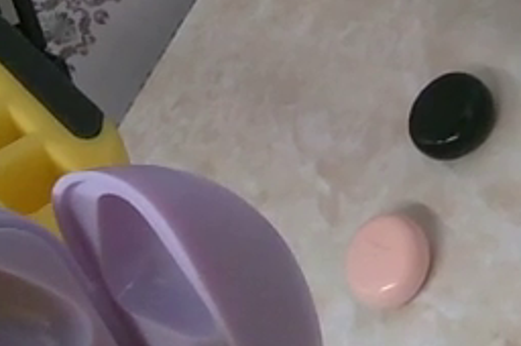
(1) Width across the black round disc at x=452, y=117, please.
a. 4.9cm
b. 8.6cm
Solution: a. 4.9cm
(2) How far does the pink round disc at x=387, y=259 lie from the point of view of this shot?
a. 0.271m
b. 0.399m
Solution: b. 0.399m
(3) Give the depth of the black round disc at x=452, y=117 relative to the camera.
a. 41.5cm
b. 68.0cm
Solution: a. 41.5cm
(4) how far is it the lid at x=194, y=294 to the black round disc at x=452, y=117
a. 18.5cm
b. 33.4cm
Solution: b. 33.4cm
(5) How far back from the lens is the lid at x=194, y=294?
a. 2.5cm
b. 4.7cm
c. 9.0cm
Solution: c. 9.0cm
